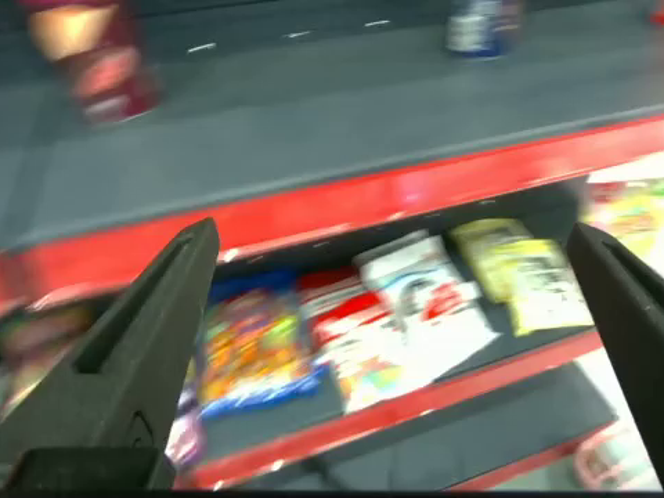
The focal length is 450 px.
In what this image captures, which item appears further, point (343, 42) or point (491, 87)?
point (343, 42)

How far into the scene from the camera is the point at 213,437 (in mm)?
613

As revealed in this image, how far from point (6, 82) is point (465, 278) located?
69.0cm

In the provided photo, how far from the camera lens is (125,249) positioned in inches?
13.23

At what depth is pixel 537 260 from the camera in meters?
0.773

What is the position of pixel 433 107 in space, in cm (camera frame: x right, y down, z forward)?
(9.8, -13.5, 43.1)

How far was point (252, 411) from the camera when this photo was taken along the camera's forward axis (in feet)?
2.079

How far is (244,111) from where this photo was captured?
17.96 inches

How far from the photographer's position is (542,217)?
2.849 ft

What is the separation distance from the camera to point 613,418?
928 millimetres

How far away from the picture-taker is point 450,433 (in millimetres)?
928

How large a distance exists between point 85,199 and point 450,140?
0.973ft

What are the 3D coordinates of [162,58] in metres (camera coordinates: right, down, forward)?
(-0.197, -0.222, 0.546)

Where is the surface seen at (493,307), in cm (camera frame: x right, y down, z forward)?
(26.9, 9.9, 73.6)

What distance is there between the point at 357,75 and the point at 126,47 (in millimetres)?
226

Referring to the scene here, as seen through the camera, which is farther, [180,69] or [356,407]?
[356,407]

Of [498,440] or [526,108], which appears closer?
[526,108]

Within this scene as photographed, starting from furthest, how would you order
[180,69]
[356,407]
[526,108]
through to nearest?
[356,407] > [180,69] > [526,108]

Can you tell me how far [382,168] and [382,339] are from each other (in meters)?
0.372

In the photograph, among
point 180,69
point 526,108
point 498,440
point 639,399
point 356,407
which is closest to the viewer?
point 639,399

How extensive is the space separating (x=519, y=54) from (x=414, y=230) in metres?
0.382

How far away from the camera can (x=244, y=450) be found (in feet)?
1.976

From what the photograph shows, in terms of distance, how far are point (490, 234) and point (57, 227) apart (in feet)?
2.288
